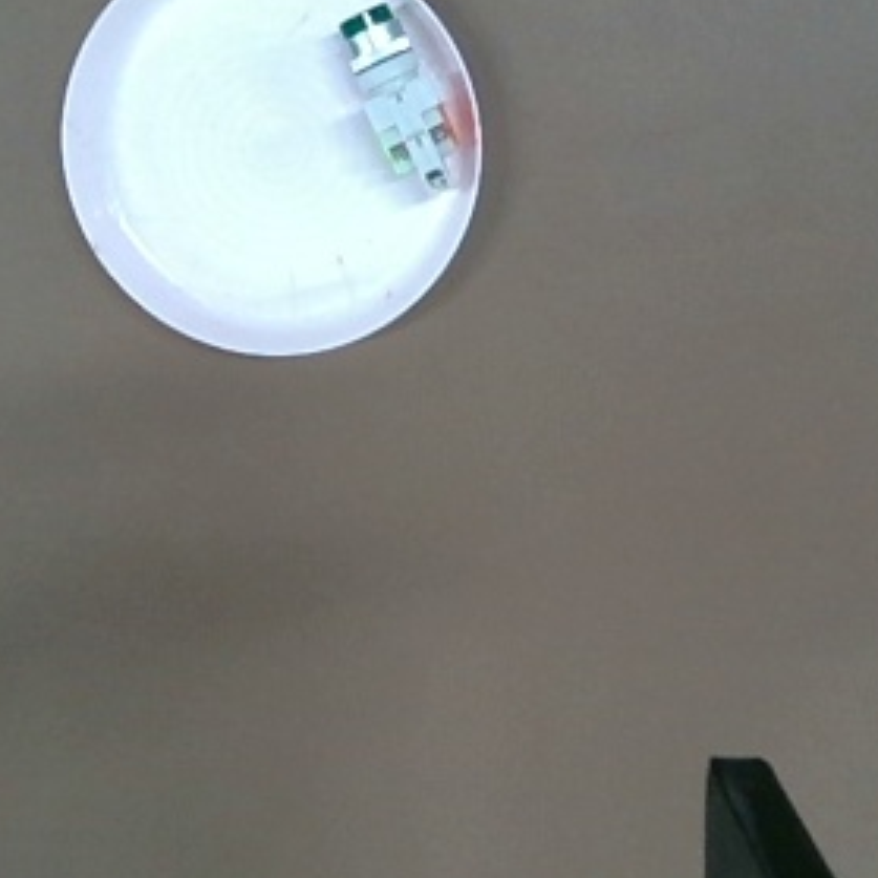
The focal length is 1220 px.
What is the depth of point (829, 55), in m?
0.540
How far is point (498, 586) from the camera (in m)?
0.593
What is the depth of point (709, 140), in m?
0.548
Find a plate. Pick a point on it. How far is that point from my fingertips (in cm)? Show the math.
Where the fingertips would meet: pixel (354, 789), depth ~ 16.4 cm
Plate: pixel (237, 190), depth ~ 55.5 cm
Ahead = object depth - fingertip depth = 55.5 - 16.4 = 39.1 cm
Right of the fingertips ~ -7.8 cm
Down from the fingertips ~ -12.5 cm
Distance = sqrt(ahead**2 + right**2 + down**2) = sqrt(39.1**2 + (-7.8)**2 + (-12.5)**2) = 41.8 cm
